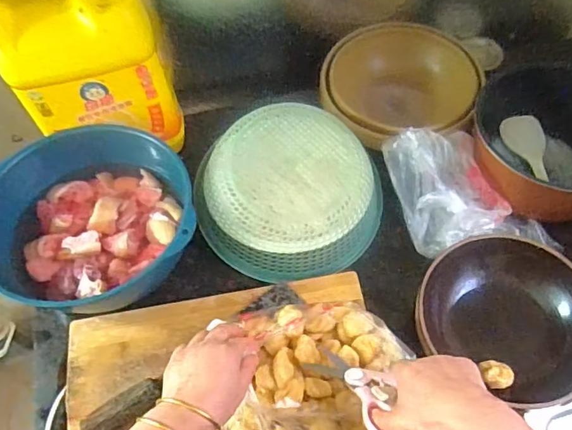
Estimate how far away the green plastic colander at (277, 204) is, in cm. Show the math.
Edges: (194, 192), (383, 193)
Real size ≈ 25.8 cm
Apparent size = √((383 − 194)² + (193 − 192)²) = 189 px
Focal length ≈ 500 px
Distance from the camera = focal length × real size ÷ apparent size = 500 × 25.8 ÷ 189 = 68.3 cm
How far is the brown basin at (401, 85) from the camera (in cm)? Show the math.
Edges: (318, 83), (484, 83)
Real size ≈ 25.8 cm
Apparent size = 484 − 318 = 166 px
Distance from the camera = focal length × real size ÷ apparent size = 500 × 25.8 ÷ 166 = 77.7 cm
